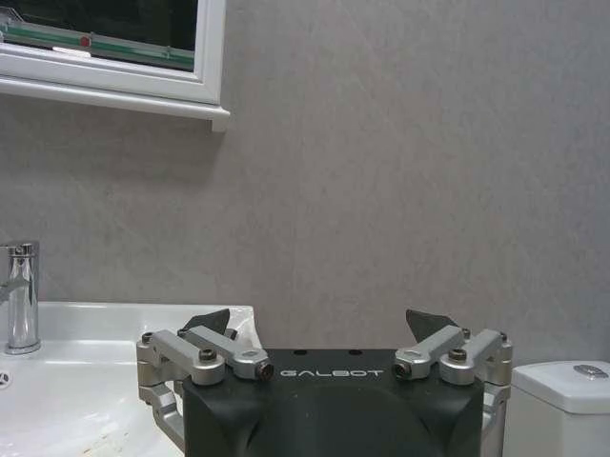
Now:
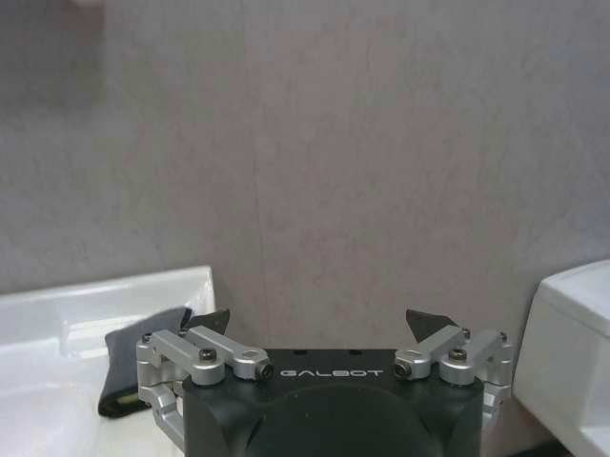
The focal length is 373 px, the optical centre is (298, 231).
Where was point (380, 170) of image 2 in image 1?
[381, 255]
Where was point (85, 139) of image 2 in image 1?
[192, 204]
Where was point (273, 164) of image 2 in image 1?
[307, 239]
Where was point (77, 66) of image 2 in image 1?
[201, 161]
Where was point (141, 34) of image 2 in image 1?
[241, 149]
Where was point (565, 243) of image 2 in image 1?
[531, 338]
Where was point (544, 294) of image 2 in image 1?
[517, 380]
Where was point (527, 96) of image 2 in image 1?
[484, 218]
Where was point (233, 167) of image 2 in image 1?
[280, 237]
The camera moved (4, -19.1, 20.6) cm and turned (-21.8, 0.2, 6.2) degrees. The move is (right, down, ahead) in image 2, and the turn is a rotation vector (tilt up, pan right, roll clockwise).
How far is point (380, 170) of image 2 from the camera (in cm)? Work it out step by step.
Match in image 1: (381, 255)
Lens distortion: small
Corrected for the turn = (381, 255) rotated by (21.8, -0.2, -6.2) degrees = (378, 99)
Shift in y = 99 - 170 = -71 px
Pixels from centre = 99 - 231 = -132 px
Depth = (focal length * move down - pixels from centre * move ahead) / shift = (373 * (-19.1) - (-132) * 20.6) / (-71) = (-7124.3 - (-2719.2)) / (-71) = -4405.1 / (-71) = 62.0 cm
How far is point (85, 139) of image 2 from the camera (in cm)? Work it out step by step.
Match in image 1: (192, 204)
Lens distortion: small
Corrected for the turn = (192, 204) rotated by (21.8, -0.2, -6.2) degrees = (169, 63)
Shift in x = 169 - 85 = 84 px
Pixels from centre = 169 - 298 = -129 px
Depth = (focal length * move right - pixels from centre * move ahead) / shift = (373 * 4 - (-129) * 20.6) / 84 = (1492 - (-2657.4)) / 84 = 4149.4 / 84 = 49.4 cm
